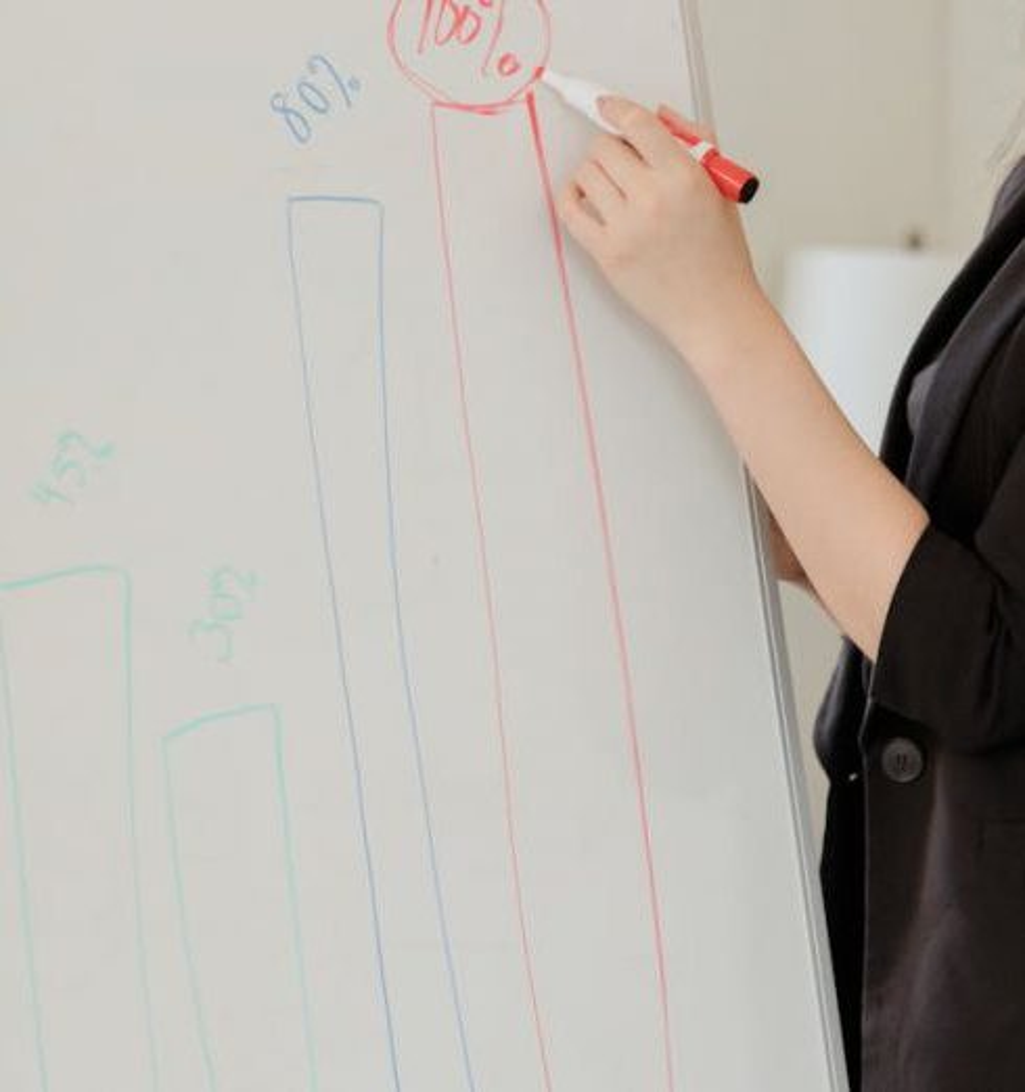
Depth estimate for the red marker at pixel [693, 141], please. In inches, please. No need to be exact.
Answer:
57
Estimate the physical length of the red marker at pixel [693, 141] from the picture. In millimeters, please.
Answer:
128
